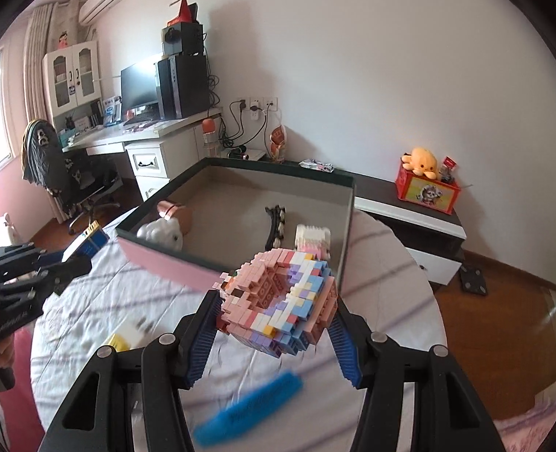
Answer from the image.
Q: Using depth, how far is point 350,135 from point 354,163 in meters? Return JSON.
A: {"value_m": 0.166}
Q: From the viewpoint of this shot, is point 179,347 under 0.1 m away? Return JSON.
A: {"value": true}
Q: Distance of point 306,402 relative to point 191,77 in meters? Return JSON.
A: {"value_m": 1.357}
